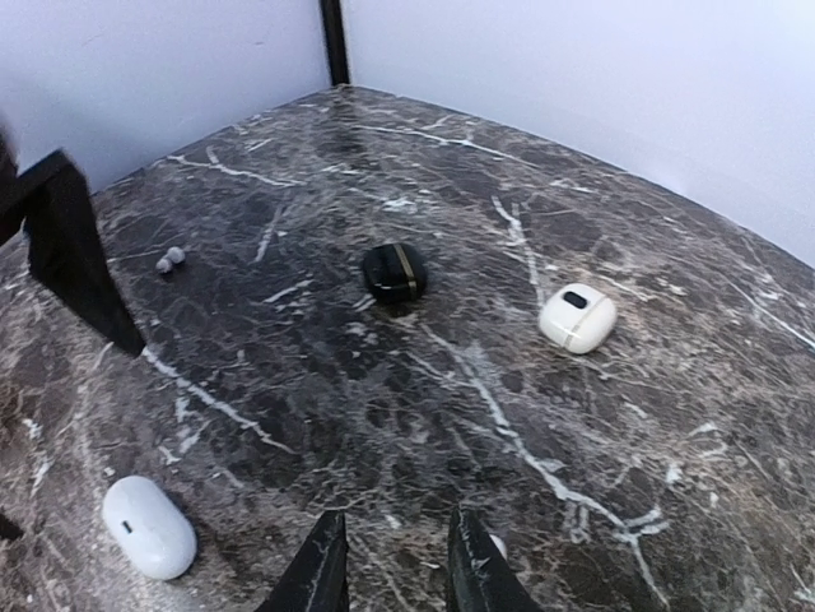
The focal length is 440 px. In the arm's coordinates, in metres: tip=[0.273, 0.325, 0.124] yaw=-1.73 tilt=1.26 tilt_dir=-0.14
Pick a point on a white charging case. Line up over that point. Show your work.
White charging case: pixel (150, 529)
Going straight down, the gripper lands at: (410, 598)
Error right in the image ≈ -0.130 m
Error up in the image ≈ 0.019 m
Image right, in the arm's axes = (cos(yaw), sin(yaw)) = (cos(-1.73), sin(-1.73)) = (-0.159, -0.987)
Image up, in the arm's axes = (-sin(yaw), cos(yaw)) = (0.987, -0.159)
Move = error right · image right + error up · image up = -0.130 · (-0.159, -0.987) + 0.019 · (0.987, -0.159) = (0.039, 0.125) m
New position = tip + move = (0.273, 0.325) + (0.039, 0.125) = (0.312, 0.450) m
Distance to move = √(0.039² + 0.125²) = 0.131 m
Lined up to begin with (within 0.02 m)? 0.131 ≥ 0.02, so no
